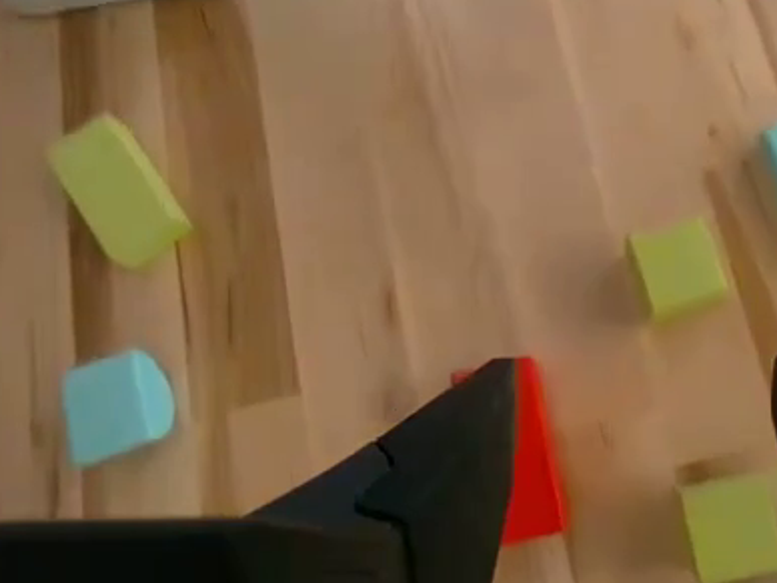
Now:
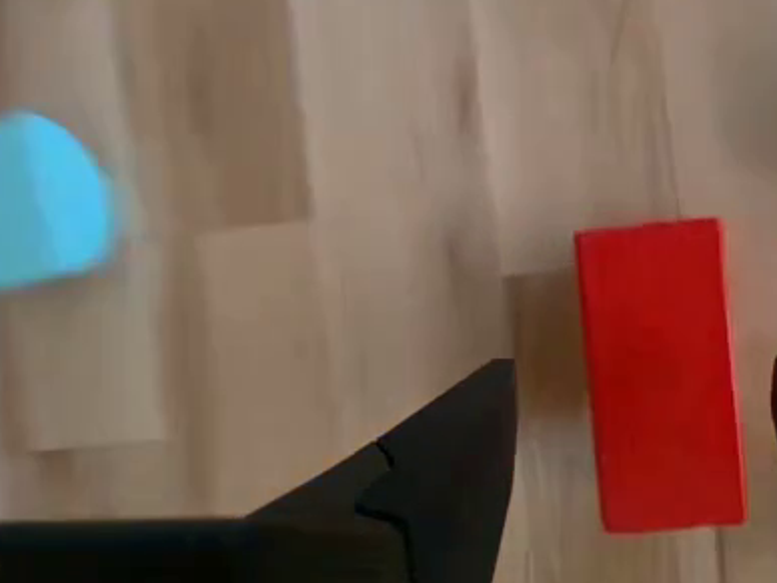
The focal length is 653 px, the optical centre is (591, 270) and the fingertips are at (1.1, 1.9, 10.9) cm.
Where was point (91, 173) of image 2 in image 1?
[164, 381]
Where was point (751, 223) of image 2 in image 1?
[564, 359]
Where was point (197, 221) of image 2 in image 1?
[228, 403]
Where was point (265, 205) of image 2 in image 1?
[270, 387]
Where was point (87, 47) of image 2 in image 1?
[162, 304]
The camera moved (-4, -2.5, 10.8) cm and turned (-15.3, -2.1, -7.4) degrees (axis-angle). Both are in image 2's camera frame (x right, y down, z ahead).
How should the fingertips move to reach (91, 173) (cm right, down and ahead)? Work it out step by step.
Match in image 1: (164, 381)
Lens distortion: small
With the camera's turn undone = (164, 381) rotated by (15.3, 2.1, 7.4) degrees = (197, 152)
Parallax in x = 197 − 91 = 106 px
Pixels from centre = 197 − 591 = -394 px
Depth = (focal length × move right − pixels from centre × move ahead) ÷ parallax = (653 × (-4) − (-394) × 10.8) ÷ 106 = (-2612 − (-4255.2)) ÷ 106 = 1643.2 ÷ 106 = 15.5 cm
Right of the camera ≈ -12.1 cm
Down from the camera ≈ -2.4 cm
Offset = (right, down, depth) − fingertips = (-12.1, -2.4, 15.5) − (1.1, 1.9, 10.9) = (-13.2, -4.3, 4.6) cm
If I closed now, would that point be between the fingertips? no
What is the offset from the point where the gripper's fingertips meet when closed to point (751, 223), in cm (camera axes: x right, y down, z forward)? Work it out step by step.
Match in image 1: (564, 359)
Lens distortion: small
With the camera's turn undone = (564, 359) rotated by (15.3, 2.1, 7.4) degrees = (588, 181)
Parallax in x = 588 − 751 = -163 px
Pixels from centre = 588 − 591 = -3 px
Depth = (focal length × move right − pixels from centre × move ahead) ÷ parallax = (653 × (-4) − (-3) × 10.8) ÷ (-163) = (-2612 − (-32.4)) ÷ (-163) = -2579.6 ÷ (-163) = 15.8 cm
Right of the camera = (x − centre x) × depth ÷ focal length = (751 − 591) × 15.8 ÷ 653 = 3.9 cm
Down from the camera = (y − centre y) × depth ÷ focal length = (223 − 270) × 15.8 ÷ 653 = -1.1 cm
Offset = (right, down, depth) − fingertips = (3.9, -1.1, 15.8) − (1.1, 1.9, 10.9) = (2.8, -3.0, 4.9) cm
If I closed now, would that point be between the fingertips? no
